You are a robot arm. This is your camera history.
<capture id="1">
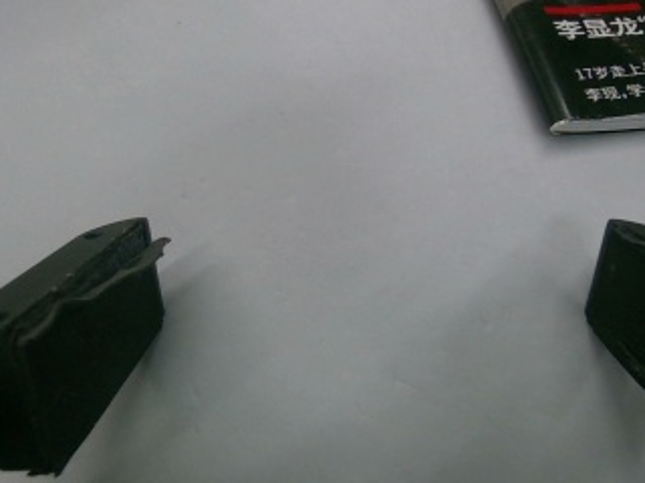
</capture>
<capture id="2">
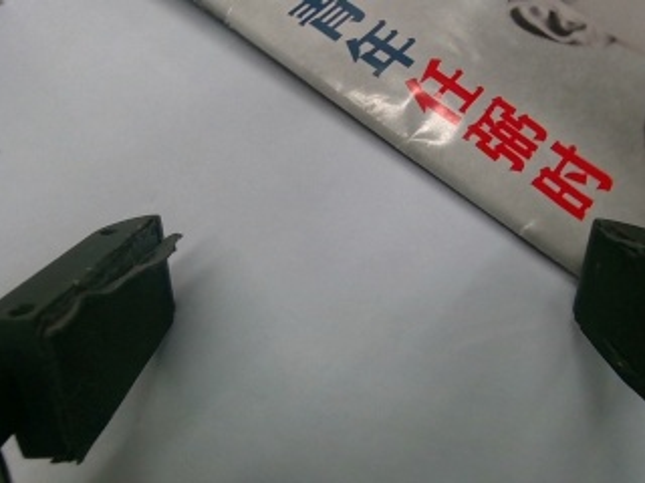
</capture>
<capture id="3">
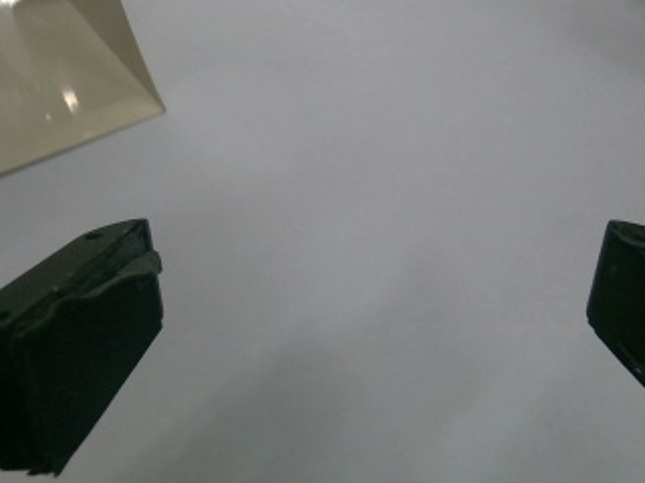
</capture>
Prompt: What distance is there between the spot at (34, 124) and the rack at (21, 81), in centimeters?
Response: 3 cm

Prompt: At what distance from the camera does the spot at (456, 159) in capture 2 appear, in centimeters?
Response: 11 cm

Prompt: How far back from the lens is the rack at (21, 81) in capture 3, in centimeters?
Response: 21 cm

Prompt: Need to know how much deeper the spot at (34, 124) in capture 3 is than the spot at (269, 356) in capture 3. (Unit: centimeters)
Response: 5 cm

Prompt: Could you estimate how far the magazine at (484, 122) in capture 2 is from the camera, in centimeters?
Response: 11 cm

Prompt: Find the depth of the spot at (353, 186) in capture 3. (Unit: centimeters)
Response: 19 cm

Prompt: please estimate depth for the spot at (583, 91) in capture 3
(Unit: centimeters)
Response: 24 cm

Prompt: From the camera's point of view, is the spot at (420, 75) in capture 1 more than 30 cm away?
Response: no

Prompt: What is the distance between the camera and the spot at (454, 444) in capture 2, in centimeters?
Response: 9 cm

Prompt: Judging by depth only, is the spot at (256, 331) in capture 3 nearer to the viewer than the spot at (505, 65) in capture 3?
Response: yes

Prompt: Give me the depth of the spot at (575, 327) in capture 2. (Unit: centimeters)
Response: 10 cm

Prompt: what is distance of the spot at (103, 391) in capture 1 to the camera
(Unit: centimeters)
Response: 7 cm

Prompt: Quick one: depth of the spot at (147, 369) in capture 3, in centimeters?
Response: 14 cm

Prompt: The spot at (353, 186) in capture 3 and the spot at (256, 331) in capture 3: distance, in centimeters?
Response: 7 cm

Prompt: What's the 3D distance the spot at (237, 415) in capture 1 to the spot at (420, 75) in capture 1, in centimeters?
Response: 10 cm

